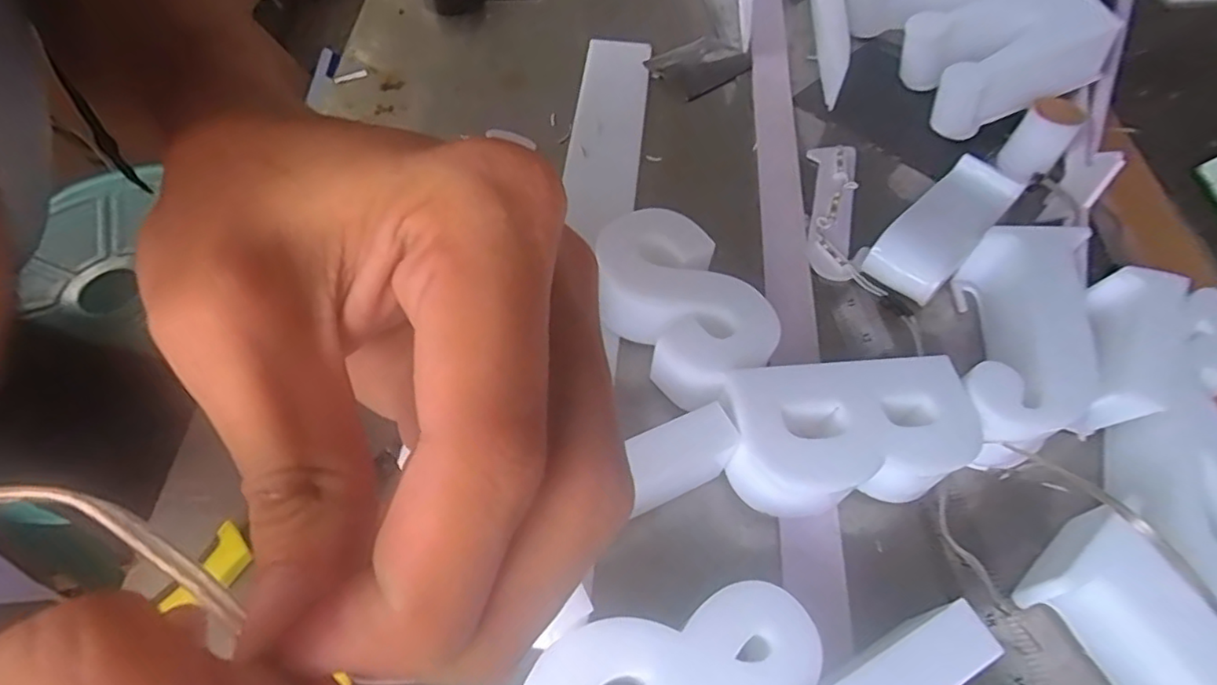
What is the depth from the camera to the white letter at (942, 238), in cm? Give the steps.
Edges: (992, 166), (888, 288)
Actual span across the view ≈ 9.8 cm
Apparent span = sqrt((992 - 888)^2 + (288 - 166)^2) = 160 px
Focal length ≈ 630 px
Depth = focal length * actual span / apparent span = 630 * 9.8 / 160 = 38.6 cm
